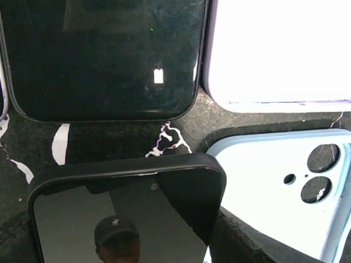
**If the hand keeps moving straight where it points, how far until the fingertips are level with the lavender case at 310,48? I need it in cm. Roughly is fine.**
3 centimetres in the pointing direction.

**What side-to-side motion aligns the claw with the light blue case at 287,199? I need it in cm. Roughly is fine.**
For the light blue case at 287,199: 8 centimetres to the right.

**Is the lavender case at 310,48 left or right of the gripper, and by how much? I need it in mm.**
Looks like 70 millimetres to the right.

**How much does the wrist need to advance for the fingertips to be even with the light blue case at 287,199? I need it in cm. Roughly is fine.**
1 centimetre.

